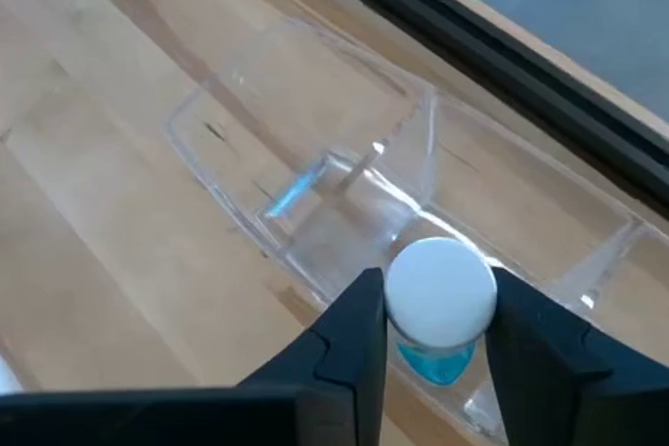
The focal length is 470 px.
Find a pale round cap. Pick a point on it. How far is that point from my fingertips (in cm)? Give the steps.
Where the fingertips would meet: pixel (440, 283), depth ~ 10.9 cm
Pale round cap: pixel (441, 290), depth ~ 9.0 cm
Ahead = object depth - fingertip depth = 9.0 - 10.9 = -1.9 cm
Right of the fingertips ~ -0.2 cm
Down from the fingertips ~ -0.2 cm
Straight-line distance = sqrt(ahead**2 + right**2 + down**2) = sqrt((-1.9)**2 + (-0.2)**2 + (-0.2)**2) = 1.9 cm
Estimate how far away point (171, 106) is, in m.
0.23
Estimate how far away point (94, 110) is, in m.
0.23
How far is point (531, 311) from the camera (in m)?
0.08
